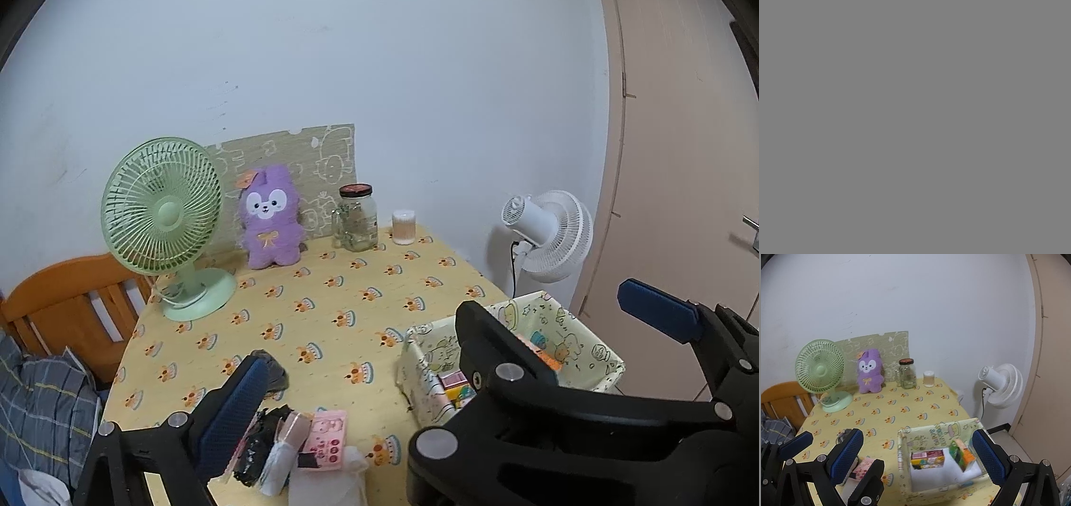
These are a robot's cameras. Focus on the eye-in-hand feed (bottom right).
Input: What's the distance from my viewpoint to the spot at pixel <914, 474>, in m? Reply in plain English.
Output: The spot at pixel <914, 474> appears at a camera distance of 0.250 metres.
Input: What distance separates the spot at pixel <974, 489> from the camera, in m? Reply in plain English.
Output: Seen from the camera, the spot at pixel <974, 489> lies at a depth of 0.170 metres.
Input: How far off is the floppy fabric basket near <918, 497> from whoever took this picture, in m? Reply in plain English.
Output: The photo places the floppy fabric basket near <918, 497> at a depth of 0.137 metres.
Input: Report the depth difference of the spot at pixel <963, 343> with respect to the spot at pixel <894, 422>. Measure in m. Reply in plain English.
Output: The depth gap between the spot at pixel <894, 422> and the farther spot at pixel <963, 343> is 0.296 metres.
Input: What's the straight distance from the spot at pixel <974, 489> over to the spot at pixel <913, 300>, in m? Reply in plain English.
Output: The direct distance between the spot at pixel <974, 489> and the spot at pixel <913, 300> works out to 0.770 metres.
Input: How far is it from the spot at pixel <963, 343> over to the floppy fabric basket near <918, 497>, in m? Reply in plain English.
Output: The floppy fabric basket near <918, 497> lies at a distance from the spot at pixel <963, 343> of about 0.770 metres.
